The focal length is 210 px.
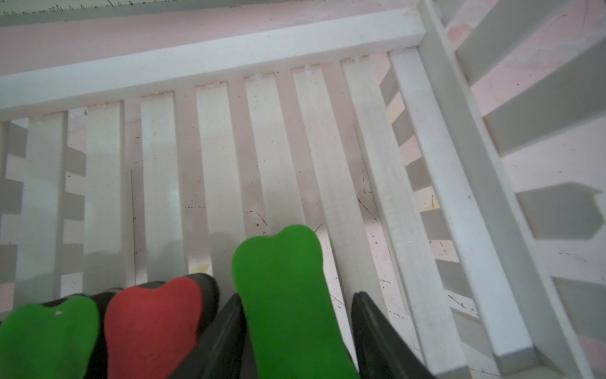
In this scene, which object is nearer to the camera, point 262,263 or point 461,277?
point 262,263

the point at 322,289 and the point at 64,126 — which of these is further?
the point at 64,126

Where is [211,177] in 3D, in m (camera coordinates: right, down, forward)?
(-0.047, -0.004, 0.115)

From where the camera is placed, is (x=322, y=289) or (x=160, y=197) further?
(x=160, y=197)

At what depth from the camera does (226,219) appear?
4.33 inches

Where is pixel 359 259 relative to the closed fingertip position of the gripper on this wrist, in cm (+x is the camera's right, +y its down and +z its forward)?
(3.0, -1.6, 1.1)

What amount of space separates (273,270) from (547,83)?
0.13m

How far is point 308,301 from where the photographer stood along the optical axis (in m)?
0.08

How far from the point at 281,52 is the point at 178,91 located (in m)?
0.06

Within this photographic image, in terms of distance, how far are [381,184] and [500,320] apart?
0.08m

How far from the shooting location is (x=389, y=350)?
6.4 cm

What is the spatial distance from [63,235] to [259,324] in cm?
11.7

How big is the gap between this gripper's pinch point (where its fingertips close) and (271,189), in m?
0.05

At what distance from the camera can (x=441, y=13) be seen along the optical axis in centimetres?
12.3

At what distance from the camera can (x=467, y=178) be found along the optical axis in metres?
0.12

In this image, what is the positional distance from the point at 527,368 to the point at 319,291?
0.343 feet

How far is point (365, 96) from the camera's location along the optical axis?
12.8cm

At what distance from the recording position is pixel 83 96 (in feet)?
0.39

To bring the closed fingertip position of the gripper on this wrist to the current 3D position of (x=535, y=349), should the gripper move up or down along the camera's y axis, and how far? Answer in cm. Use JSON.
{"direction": "down", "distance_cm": 2.1}

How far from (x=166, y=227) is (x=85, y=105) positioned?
0.09 metres

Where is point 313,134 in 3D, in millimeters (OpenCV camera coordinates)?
(8, -27, 122)

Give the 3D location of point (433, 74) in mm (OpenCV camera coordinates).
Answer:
(81, -62, 127)

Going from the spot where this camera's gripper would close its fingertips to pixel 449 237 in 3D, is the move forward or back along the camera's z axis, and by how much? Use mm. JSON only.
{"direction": "forward", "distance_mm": 19}

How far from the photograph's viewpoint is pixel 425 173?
12.4 centimetres

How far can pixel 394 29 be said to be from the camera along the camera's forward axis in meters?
0.13
